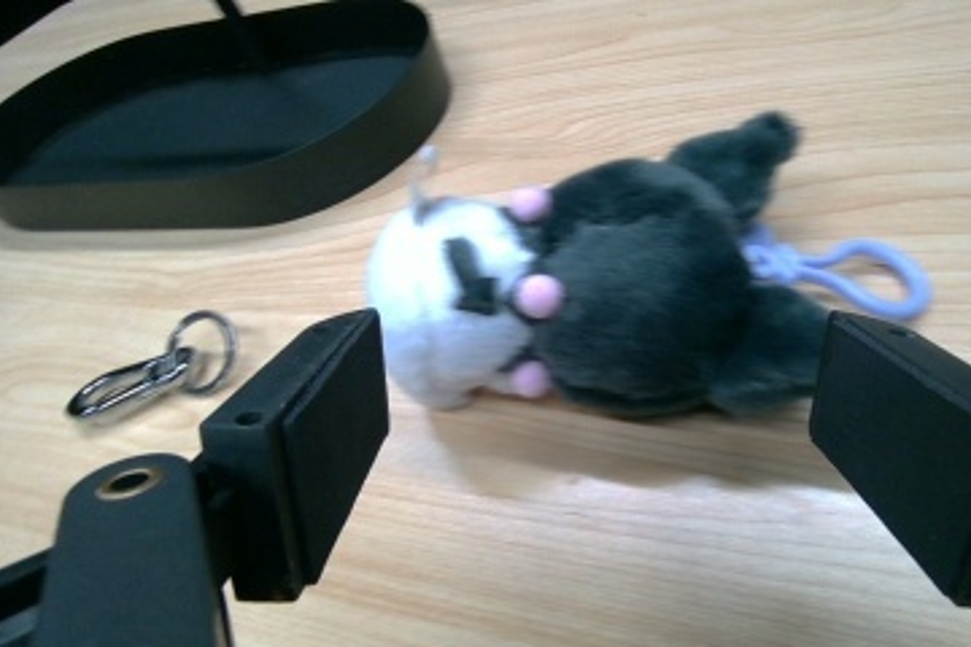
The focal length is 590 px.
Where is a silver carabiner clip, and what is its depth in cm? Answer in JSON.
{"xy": [130, 384], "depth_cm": 21.0}
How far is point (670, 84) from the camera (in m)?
0.255
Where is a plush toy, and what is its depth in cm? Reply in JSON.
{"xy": [583, 292], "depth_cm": 13.2}
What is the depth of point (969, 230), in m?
0.171
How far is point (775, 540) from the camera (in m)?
0.132
